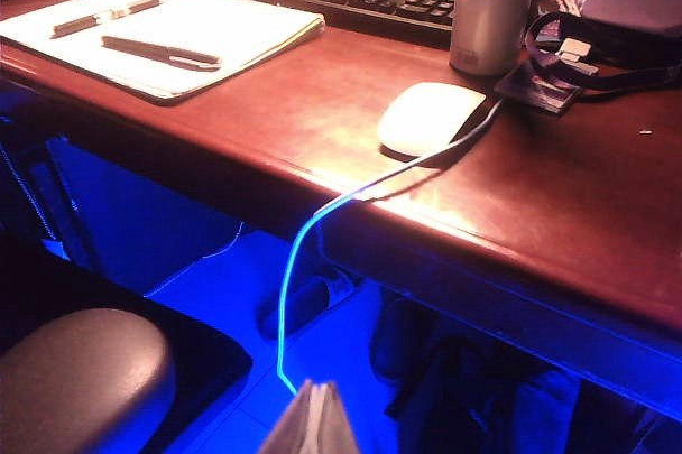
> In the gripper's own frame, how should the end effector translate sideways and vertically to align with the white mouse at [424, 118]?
To center the white mouse at [424, 118] on the tool axis, the gripper moves 5 cm right and 6 cm down.
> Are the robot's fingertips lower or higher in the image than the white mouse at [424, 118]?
The robot's fingertips are lower in the image.
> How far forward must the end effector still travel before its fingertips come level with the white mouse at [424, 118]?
The axial distance from the jaws to the white mouse at [424, 118] is 30 cm.
